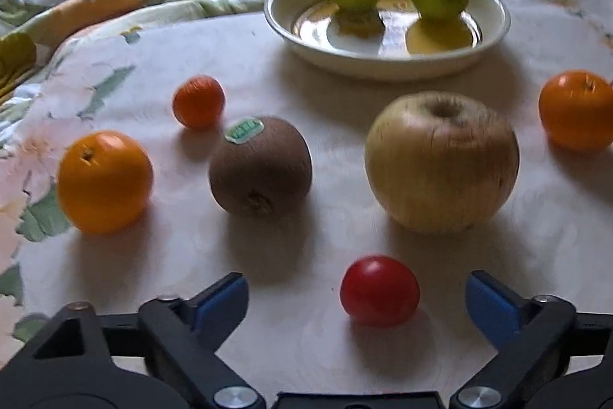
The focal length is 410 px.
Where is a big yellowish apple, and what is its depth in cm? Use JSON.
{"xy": [441, 159], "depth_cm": 16.2}
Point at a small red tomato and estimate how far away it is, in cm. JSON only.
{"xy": [380, 291], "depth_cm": 15.9}
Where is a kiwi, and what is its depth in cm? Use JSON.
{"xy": [260, 169], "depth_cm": 18.6}
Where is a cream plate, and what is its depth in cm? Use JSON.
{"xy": [336, 51], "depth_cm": 25.3}
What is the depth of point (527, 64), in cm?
30.9
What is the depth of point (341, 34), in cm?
32.2
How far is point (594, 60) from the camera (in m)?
0.32
